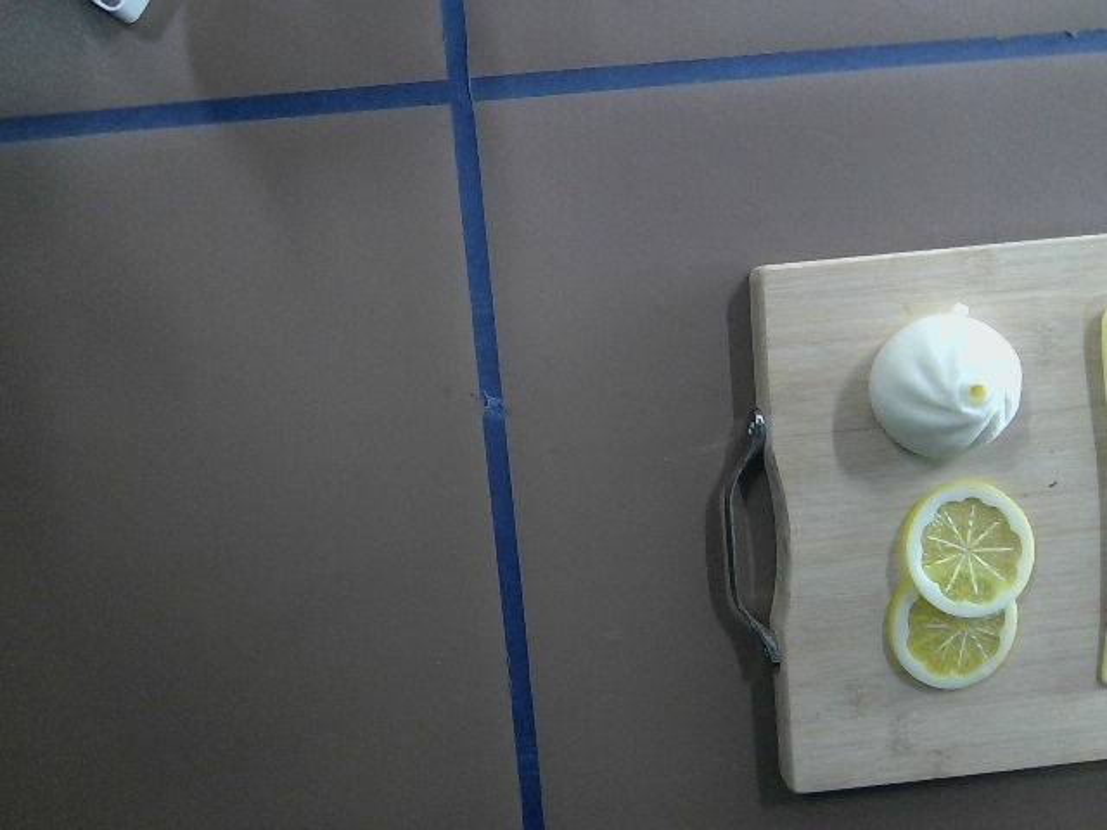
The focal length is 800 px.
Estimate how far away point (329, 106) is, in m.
0.336
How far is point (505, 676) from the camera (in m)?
0.366
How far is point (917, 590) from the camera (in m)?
0.349
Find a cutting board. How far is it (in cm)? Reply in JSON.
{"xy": [858, 725], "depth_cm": 35.9}
